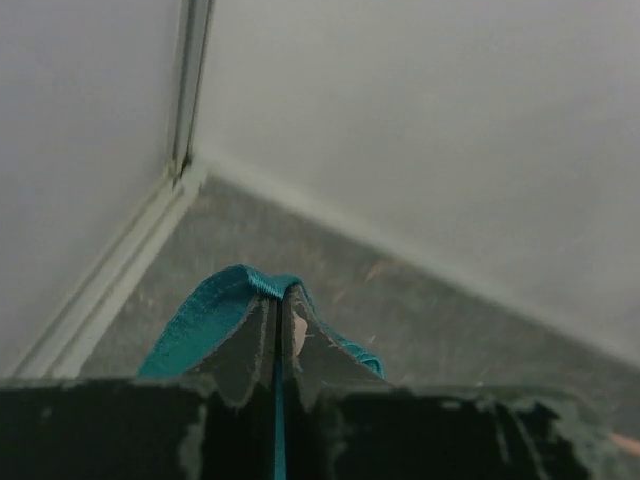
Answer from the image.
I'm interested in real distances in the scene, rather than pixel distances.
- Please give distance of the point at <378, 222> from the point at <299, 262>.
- 5.7 in.
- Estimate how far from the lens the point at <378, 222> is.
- 27.8 in.
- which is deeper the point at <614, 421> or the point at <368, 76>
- The point at <614, 421>.
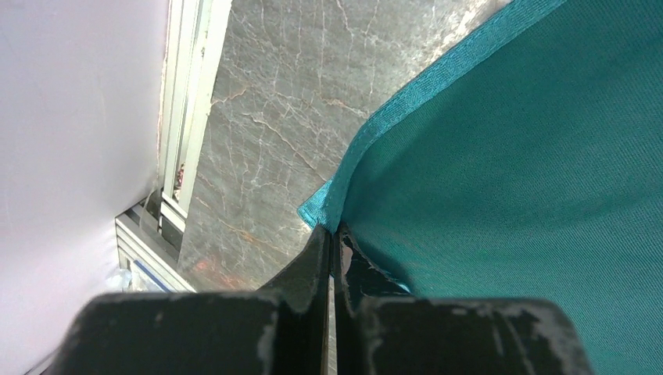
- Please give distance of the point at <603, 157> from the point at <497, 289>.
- 2.9 in.
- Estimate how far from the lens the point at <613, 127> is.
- 3.8 in.
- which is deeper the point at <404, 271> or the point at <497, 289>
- The point at <404, 271>.
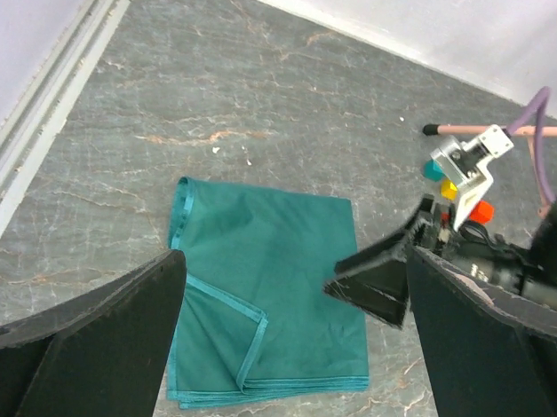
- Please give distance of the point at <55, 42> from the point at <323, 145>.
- 15.6 in.
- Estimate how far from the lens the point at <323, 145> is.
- 22.6 in.
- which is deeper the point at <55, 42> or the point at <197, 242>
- The point at <55, 42>.
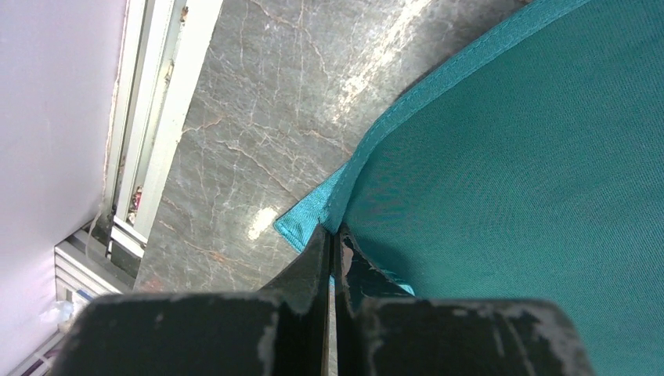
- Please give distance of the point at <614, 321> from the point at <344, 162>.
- 5.6 in.
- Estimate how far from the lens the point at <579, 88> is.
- 4.2 in.
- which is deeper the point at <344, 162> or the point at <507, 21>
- The point at <344, 162>.
